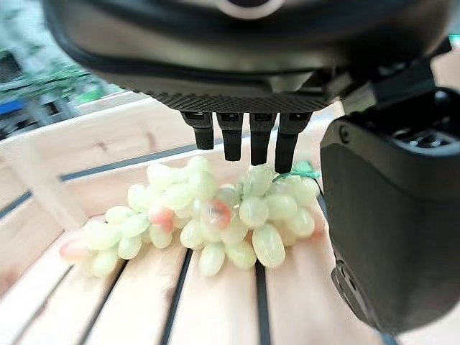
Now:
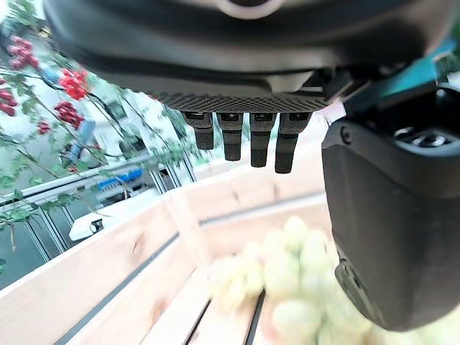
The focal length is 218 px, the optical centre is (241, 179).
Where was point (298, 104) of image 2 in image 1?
on the gripper
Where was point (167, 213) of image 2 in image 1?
[5, 166]
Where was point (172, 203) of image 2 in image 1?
[12, 153]
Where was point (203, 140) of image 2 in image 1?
on the gripper
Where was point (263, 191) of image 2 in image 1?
[136, 140]
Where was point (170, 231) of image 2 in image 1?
[14, 189]
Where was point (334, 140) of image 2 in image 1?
on the gripper
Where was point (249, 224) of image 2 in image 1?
[124, 178]
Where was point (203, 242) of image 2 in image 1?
[70, 200]
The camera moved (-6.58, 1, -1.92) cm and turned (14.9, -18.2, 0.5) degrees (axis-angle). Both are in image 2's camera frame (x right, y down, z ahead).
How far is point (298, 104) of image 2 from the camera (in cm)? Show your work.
Same point in image 1: it moves with the camera, so can't triangulate
Estimated depth ~ 6.7 cm
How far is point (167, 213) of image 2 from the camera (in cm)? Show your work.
Same point in image 1: (5, 166)
Lens distortion: small
Without the rotation = (5, 166) rotated by (-14.9, 18.2, -0.5) degrees = (117, 222)
Parallax in x = 117 - 167 = -50 px
Pixels from centre = 117 - 241 = -124 px
Depth = (focal length * move right - pixels from centre * move ahead) / parallax = (218 * (-6.58) - (-124) * (-1.92)) / (-50) = (-1434.44 - 238.08) / (-50) = -1672.52 / (-50) = 33.5 cm
